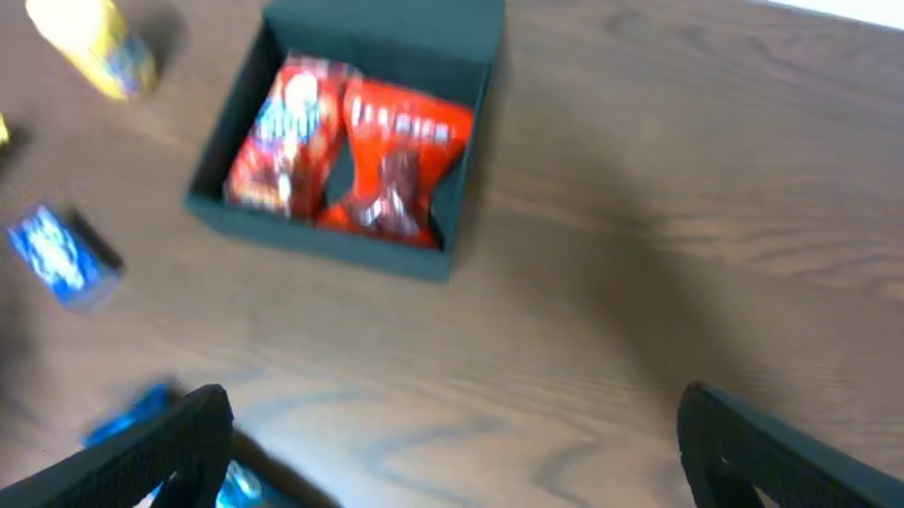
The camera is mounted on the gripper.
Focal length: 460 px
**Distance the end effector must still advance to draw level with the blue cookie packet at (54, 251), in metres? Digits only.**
0.254

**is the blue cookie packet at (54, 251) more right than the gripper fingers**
no

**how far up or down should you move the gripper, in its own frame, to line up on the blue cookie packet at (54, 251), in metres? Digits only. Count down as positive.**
0.079

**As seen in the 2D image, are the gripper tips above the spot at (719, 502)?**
yes

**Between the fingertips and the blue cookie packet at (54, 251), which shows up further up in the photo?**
the blue cookie packet at (54, 251)

